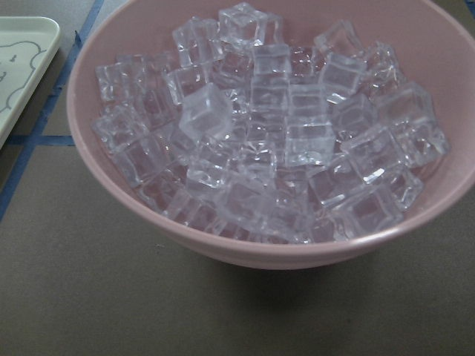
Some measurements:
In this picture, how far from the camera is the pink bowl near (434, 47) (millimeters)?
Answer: 193 mm
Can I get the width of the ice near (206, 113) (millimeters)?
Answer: 30 mm
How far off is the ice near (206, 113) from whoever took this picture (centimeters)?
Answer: 17.2 cm
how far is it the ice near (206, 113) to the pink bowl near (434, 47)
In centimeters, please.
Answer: 13.4 cm
